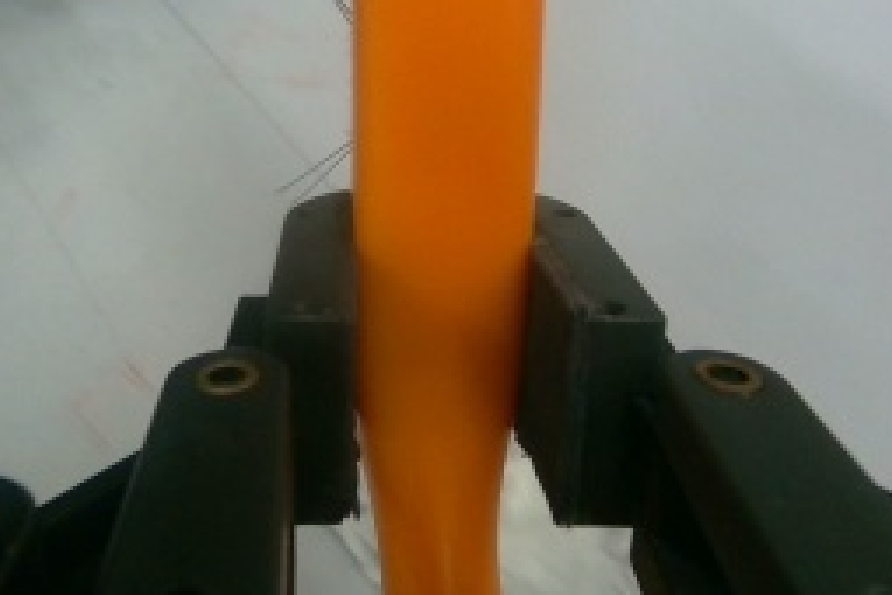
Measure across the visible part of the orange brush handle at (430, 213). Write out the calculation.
Actual size ≈ 2.0 cm
Edge pixels: (358, 213), (529, 213)
Size in the image = 529 - 358 = 171 px
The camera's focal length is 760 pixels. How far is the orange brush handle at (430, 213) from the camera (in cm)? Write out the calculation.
Depth = focal length × actual size / size in the image = 760 × 2.0 / 171 = 8.9 cm
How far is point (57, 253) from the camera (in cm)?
28.3
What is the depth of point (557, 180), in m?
0.263
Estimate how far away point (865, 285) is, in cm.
22.9
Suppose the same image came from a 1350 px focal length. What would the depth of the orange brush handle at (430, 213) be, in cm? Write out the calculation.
Depth = focal length × actual size / size in the image = 1350 × 2.0 / 171 = 15.8 cm
